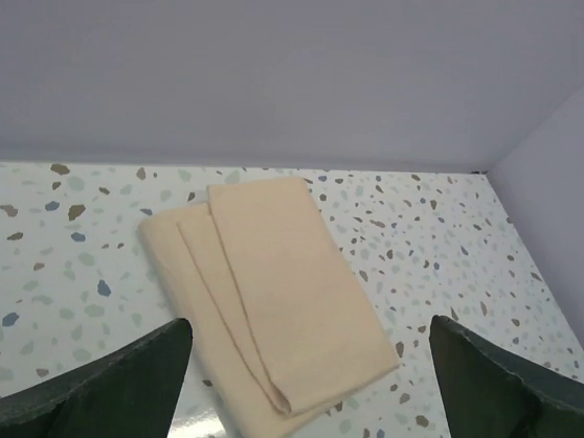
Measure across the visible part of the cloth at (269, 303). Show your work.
Actual size: about 31.8 cm
Endpoints: (208, 190), (327, 408)
Apparent size = sqrt((327 - 208)^2 + (408 - 190)^2) = 248 px
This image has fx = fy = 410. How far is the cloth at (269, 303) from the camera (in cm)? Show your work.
Depth = focal length * actual size / apparent size = 410 * 31.8 / 248 = 52.6 cm
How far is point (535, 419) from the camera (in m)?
0.074
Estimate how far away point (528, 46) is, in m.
0.622
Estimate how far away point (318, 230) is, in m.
0.606
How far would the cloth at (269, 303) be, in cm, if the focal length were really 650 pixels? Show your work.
Depth = focal length * actual size / apparent size = 650 * 31.8 / 248 = 83.3 cm
